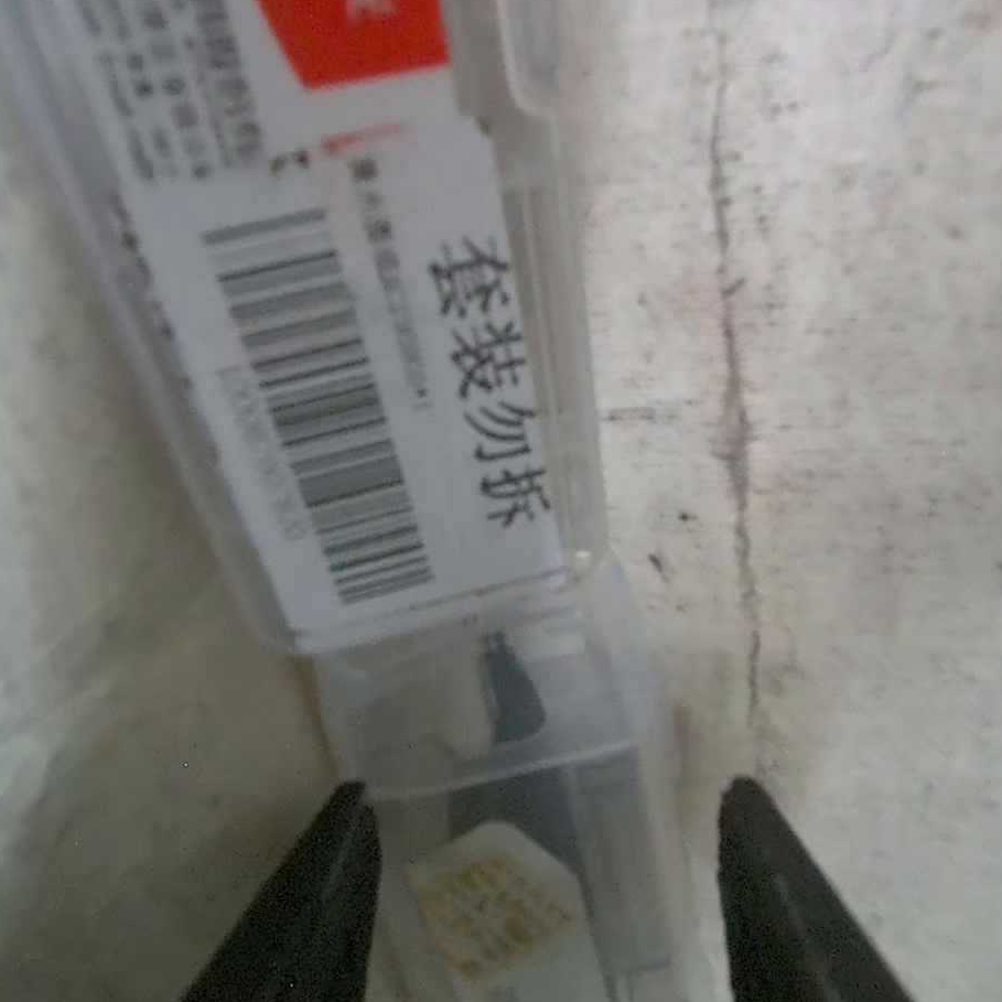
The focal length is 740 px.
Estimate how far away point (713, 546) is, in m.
0.10
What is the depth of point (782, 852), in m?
0.08
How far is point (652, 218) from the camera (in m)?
0.08
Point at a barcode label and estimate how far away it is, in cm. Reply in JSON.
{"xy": [279, 265], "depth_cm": 6.3}
